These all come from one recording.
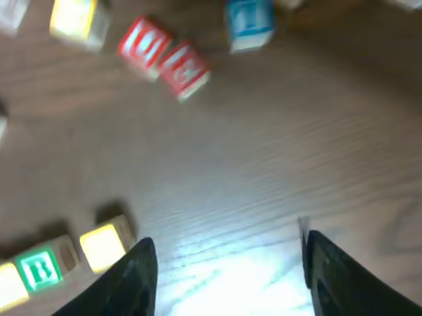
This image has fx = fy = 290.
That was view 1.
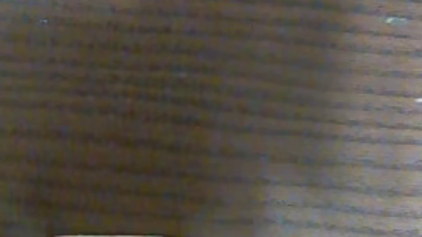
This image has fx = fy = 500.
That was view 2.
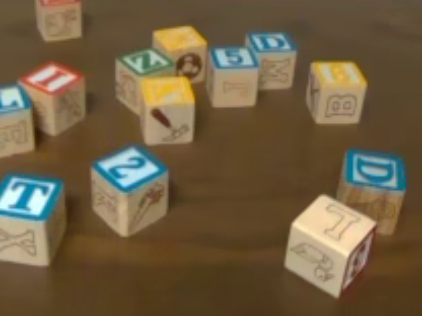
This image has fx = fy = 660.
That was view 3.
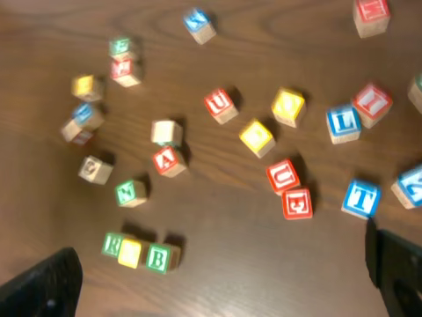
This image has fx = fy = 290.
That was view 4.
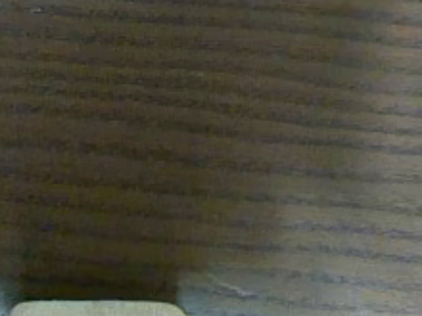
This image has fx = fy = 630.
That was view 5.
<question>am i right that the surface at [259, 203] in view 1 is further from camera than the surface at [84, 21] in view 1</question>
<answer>yes</answer>
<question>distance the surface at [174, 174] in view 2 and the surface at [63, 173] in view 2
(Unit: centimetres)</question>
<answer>Around 2.3 centimetres.</answer>
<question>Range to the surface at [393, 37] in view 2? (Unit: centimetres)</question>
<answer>About 11.1 centimetres.</answer>
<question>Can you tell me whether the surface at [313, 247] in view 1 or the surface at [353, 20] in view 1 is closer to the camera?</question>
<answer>Closer: the surface at [313, 247] in view 1</answer>
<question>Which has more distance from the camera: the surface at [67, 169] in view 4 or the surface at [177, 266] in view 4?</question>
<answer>That would be the surface at [67, 169] in view 4.</answer>
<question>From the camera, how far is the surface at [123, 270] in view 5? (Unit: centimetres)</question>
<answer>About 11.2 centimetres from the camera.</answer>
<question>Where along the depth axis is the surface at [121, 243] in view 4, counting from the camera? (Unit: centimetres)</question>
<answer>38.0 centimetres.</answer>
